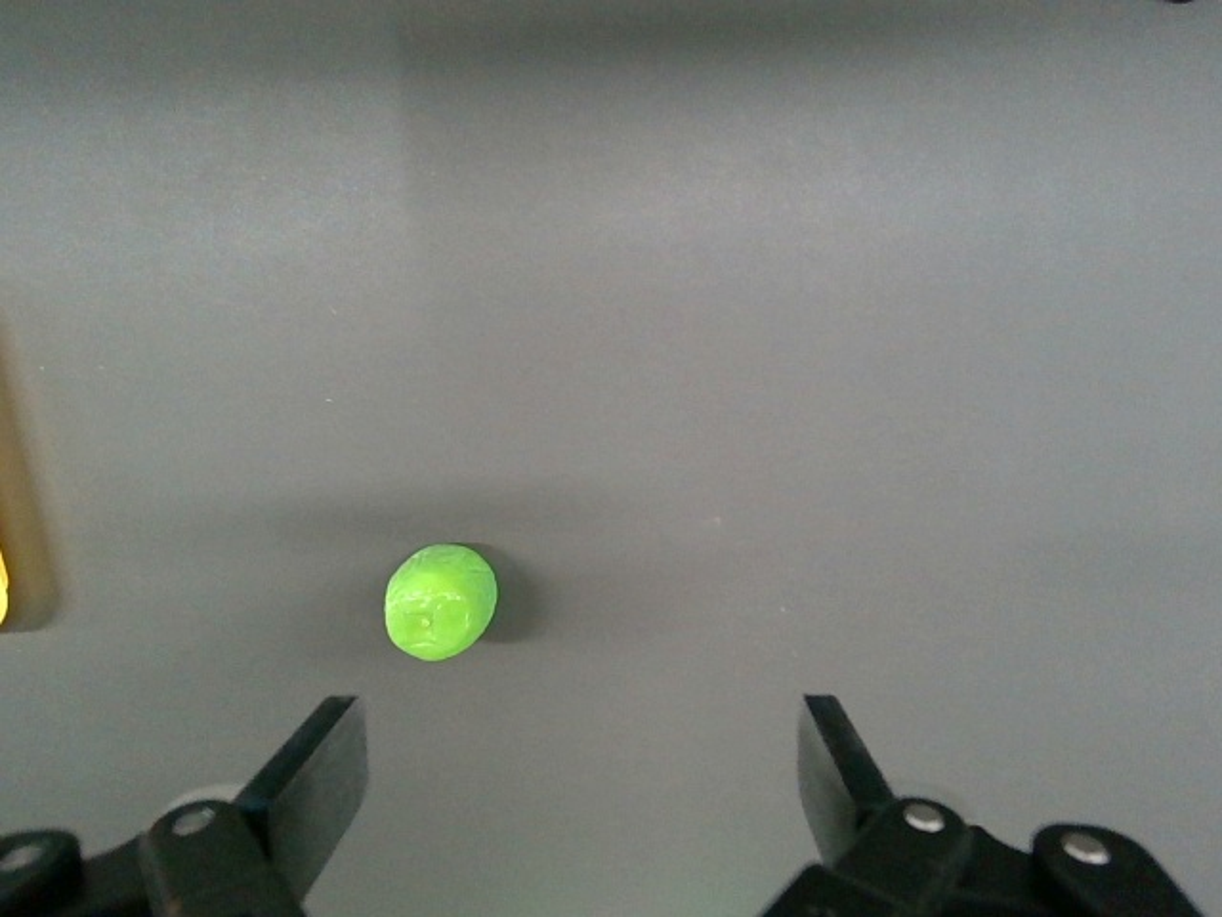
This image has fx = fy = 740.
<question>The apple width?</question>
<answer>It measures about 3.3 inches.</answer>
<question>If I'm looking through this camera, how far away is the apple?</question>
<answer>Close to 19.2 inches.</answer>
